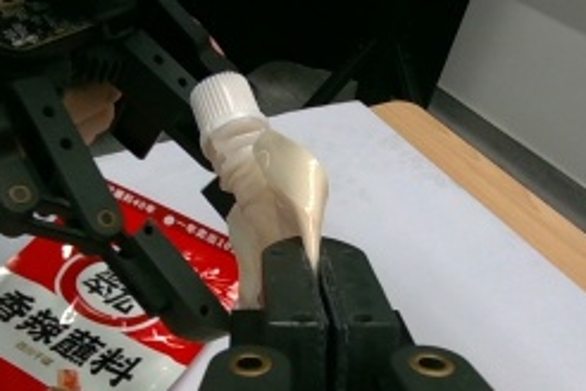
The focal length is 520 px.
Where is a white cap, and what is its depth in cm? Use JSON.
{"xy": [225, 101], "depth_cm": 14.2}
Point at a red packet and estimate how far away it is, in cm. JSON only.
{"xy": [44, 363], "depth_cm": 30.2}
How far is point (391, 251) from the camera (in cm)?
41.1
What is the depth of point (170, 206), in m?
0.43
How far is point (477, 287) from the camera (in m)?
0.39
